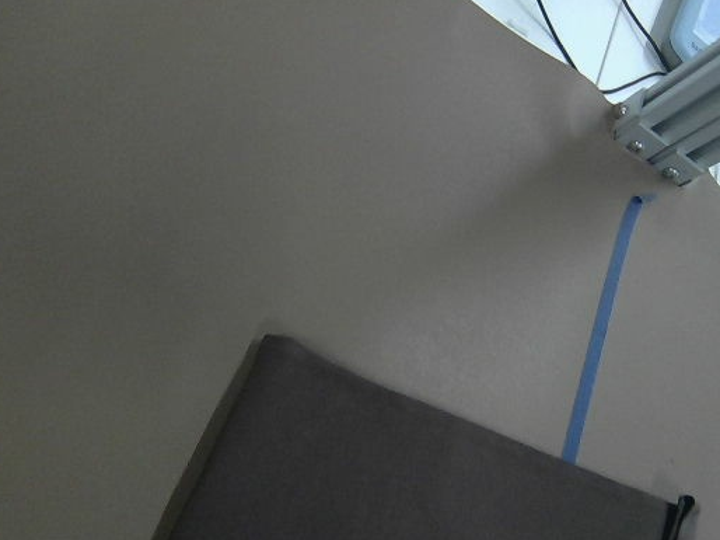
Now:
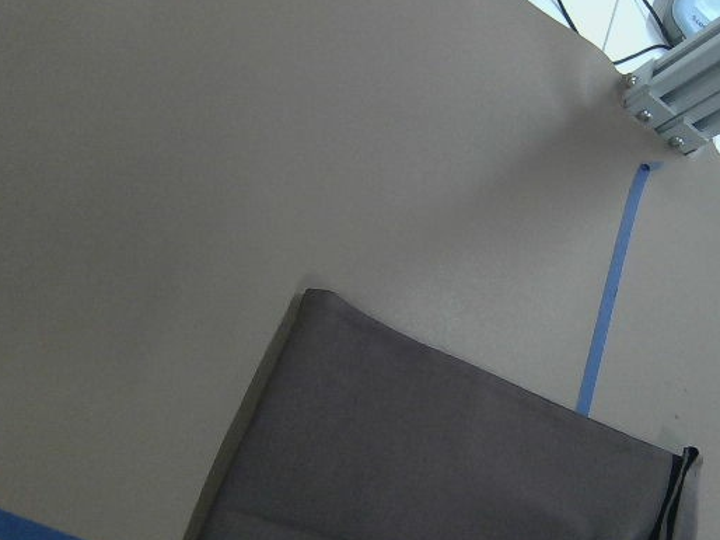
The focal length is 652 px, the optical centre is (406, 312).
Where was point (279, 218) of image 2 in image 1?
[239, 259]
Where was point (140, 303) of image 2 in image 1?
[85, 353]
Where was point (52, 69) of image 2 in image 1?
[0, 110]
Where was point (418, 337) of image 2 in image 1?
[387, 383]
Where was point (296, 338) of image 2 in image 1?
[253, 387]
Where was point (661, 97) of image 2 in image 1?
[653, 127]
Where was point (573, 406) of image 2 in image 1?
[559, 452]
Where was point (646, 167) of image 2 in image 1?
[638, 200]
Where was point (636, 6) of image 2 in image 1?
[633, 34]
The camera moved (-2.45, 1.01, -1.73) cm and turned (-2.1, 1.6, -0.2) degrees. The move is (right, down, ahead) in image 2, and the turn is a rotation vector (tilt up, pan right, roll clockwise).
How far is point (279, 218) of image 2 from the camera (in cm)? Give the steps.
Match in image 1: (239, 259)
Lens distortion: small
Without the rotation = (239, 259) rotated by (2.1, -1.6, 0.2) degrees = (219, 234)
Parallax in x = 219 - 279 = -60 px
Pixels from centre = 219 - 406 = -187 px
Depth = (focal length · move right - pixels from centre · move ahead) / parallax = (652 · (-2.45) - (-187) · (-1.73)) / (-60) = (-1597.4 - 323.51) / (-60) = -1920.91 / (-60) = 32.0 cm
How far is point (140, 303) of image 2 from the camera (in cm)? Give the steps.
Match in image 1: (85, 353)
Lens distortion: small
Without the rotation = (85, 353) rotated by (2.1, -1.6, 0.2) degrees = (62, 328)
Parallax in x = 62 - 140 = -78 px
Pixels from centre = 62 - 406 = -344 px
Depth = (focal length · move right - pixels from centre · move ahead) / parallax = (652 · (-2.45) - (-344) · (-1.73)) / (-78) = (-1597.4 - 595.12) / (-78) = -2192.52 / (-78) = 28.1 cm
